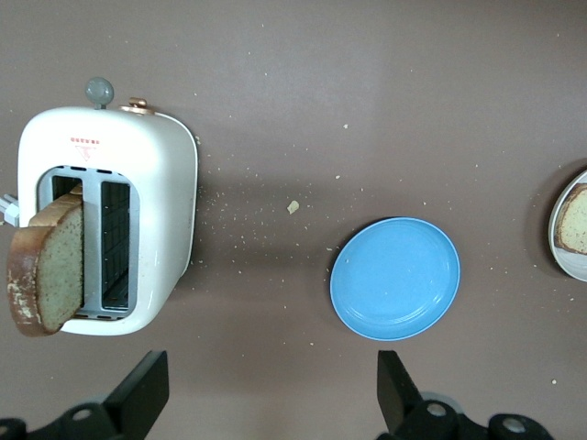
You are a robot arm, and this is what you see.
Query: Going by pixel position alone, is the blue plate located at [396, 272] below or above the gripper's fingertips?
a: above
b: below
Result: a
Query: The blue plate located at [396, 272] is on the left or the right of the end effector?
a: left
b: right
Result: b
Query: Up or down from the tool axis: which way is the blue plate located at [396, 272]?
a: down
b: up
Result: a
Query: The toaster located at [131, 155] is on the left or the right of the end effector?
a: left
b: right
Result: a
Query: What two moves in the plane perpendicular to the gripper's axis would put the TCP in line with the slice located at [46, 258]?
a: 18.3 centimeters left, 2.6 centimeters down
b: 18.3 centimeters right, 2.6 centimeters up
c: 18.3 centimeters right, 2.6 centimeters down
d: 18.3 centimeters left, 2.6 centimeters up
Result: d
